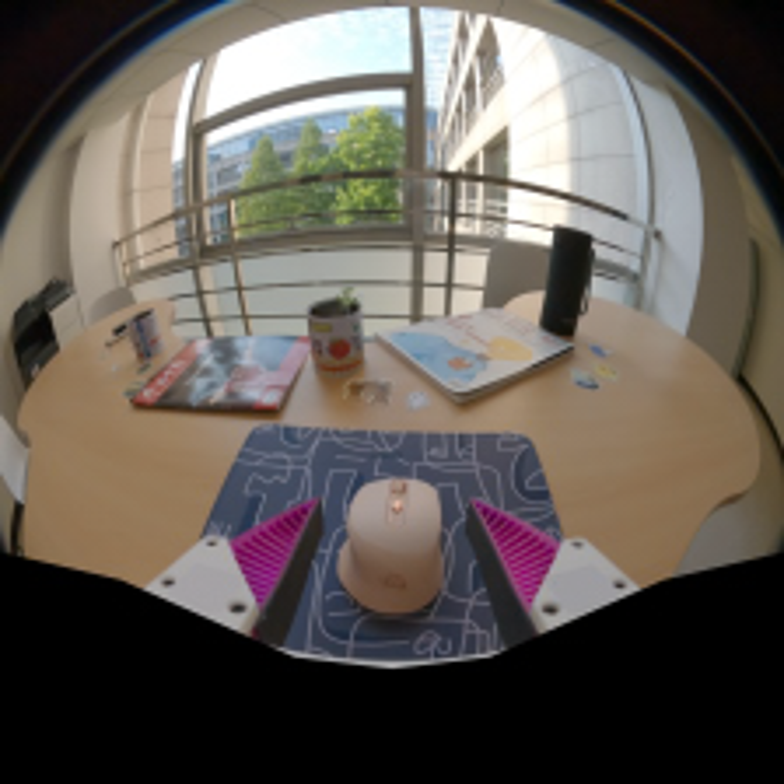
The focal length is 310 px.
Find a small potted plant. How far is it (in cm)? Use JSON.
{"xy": [337, 323], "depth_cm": 36.6}
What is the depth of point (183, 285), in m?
1.822
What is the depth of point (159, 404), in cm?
34.5
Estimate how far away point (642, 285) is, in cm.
140.3
